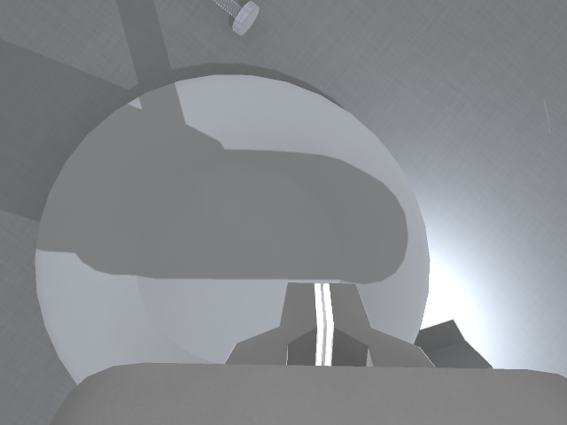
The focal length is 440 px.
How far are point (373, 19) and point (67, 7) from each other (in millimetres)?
138

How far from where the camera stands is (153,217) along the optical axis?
207 mm

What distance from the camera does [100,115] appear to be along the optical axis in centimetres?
20.6

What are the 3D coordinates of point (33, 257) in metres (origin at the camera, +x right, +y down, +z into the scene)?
(-0.119, 0.021, 0.213)

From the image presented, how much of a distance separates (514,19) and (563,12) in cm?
2.3

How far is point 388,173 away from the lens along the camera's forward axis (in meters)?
0.19

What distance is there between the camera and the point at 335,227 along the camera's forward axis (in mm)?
206

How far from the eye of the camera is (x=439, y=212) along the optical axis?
20.9 centimetres

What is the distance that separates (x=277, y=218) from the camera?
0.677ft

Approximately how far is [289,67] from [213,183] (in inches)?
2.52

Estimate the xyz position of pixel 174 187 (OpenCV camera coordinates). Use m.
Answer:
(-0.050, -0.012, 0.205)

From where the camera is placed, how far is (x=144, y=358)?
0.683ft

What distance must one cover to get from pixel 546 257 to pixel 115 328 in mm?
209

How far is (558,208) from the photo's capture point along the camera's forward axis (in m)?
0.21
